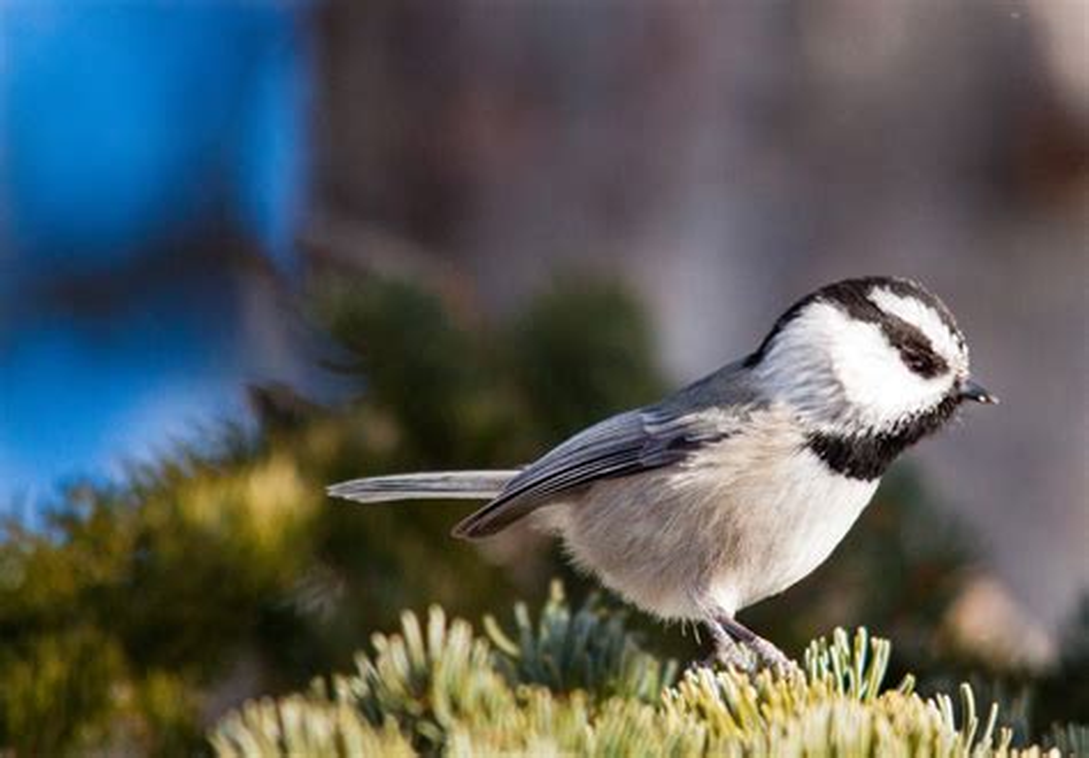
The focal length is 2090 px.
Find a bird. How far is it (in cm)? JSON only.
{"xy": [734, 460], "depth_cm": 37.9}
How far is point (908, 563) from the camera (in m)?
0.393
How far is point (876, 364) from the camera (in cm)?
37.6
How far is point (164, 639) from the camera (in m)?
0.360
